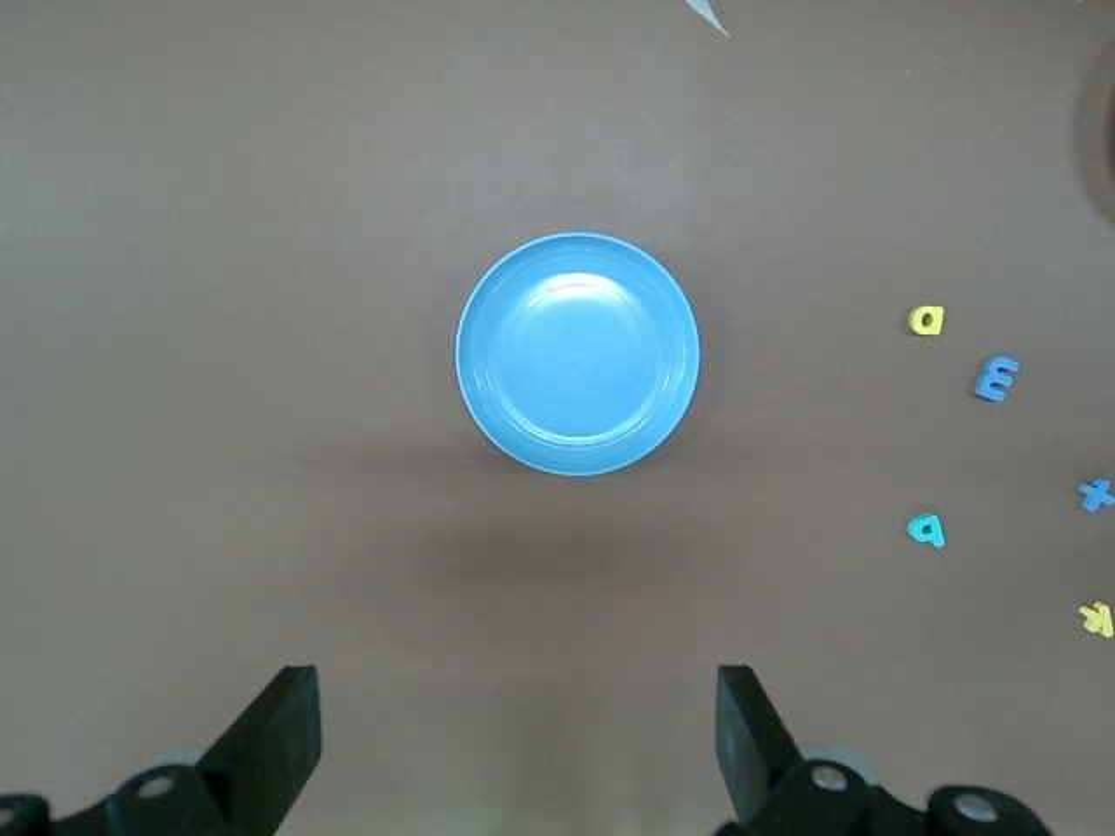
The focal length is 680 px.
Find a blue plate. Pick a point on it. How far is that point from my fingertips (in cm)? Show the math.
Where the fingertips would meet: pixel (520, 680), depth ≈ 16.4 cm
Blue plate: pixel (579, 349), depth ≈ 56.6 cm
Forward = object depth − fingertip depth = 56.6 − 16.4 = 40.2 cm
Right of the fingertips ≈ 2.4 cm
Down from the fingertips ≈ -12.6 cm
Distance = √(forward² + right² + down²) = √(40.2² + 2.4² + (-12.6)²) = 42.2 cm
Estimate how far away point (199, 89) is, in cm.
53.4
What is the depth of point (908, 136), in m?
0.544
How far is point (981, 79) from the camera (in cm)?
53.6
